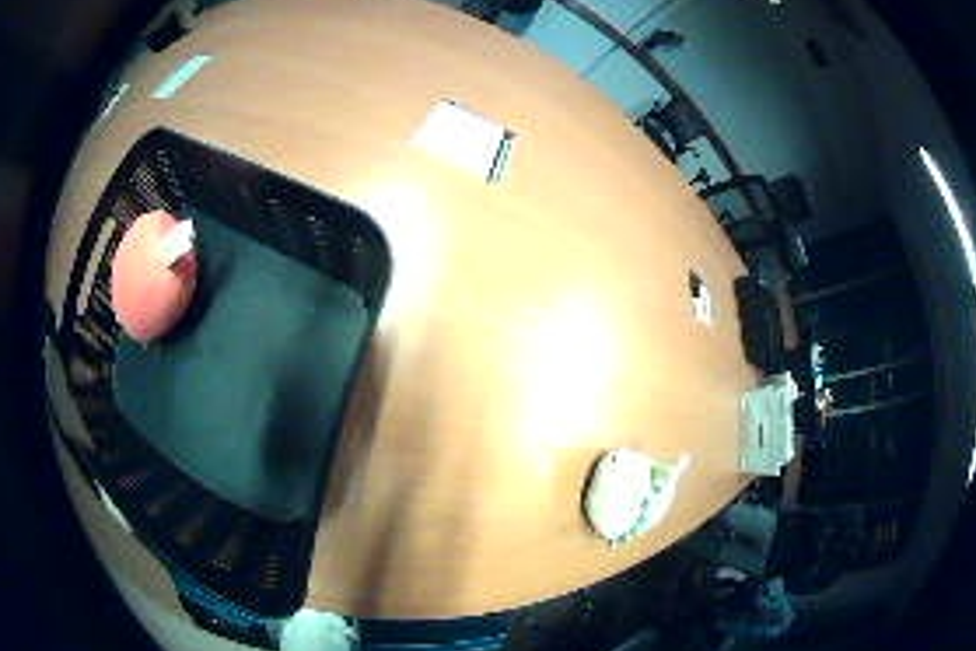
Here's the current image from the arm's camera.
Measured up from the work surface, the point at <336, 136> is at 0.000 m.
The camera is 0.300 m above the work surface.
